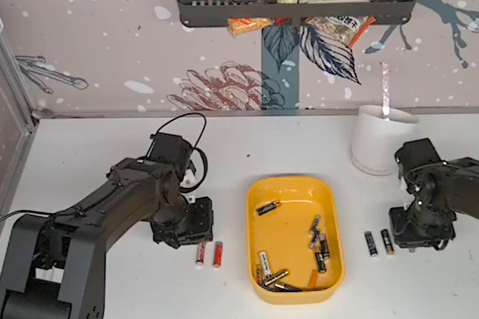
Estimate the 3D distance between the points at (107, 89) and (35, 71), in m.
0.156
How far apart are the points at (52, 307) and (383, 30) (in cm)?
88.3
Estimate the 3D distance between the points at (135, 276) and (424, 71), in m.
0.762
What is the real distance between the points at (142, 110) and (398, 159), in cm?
64.3
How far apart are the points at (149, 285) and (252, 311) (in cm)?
19.2
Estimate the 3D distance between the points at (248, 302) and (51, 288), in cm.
45.2
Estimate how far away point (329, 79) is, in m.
1.241
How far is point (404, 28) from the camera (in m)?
1.144
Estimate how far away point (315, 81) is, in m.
1.239
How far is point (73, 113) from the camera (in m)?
1.269
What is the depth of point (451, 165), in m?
0.772
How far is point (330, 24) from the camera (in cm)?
90.7
